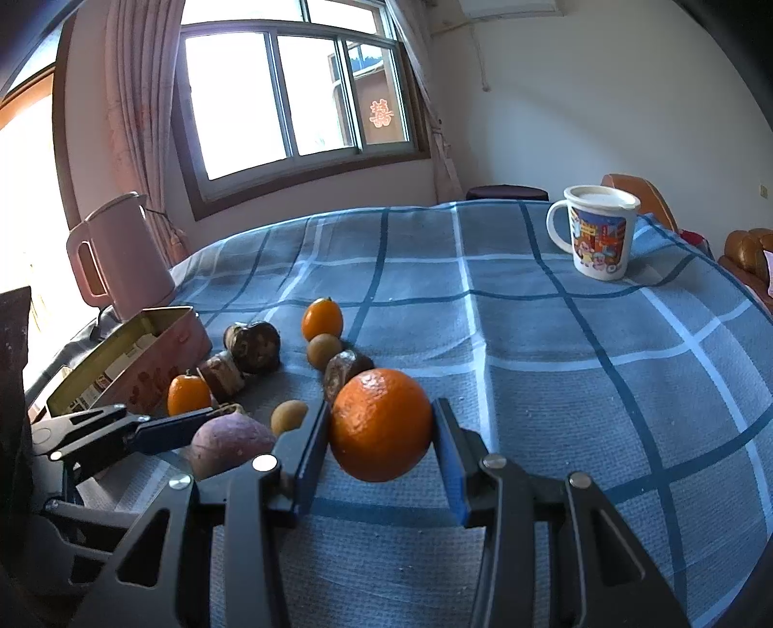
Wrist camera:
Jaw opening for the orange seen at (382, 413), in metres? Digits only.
0.038

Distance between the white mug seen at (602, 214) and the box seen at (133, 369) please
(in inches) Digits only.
18.5

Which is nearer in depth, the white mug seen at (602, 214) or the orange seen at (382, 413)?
orange

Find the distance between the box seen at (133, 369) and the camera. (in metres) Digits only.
0.189

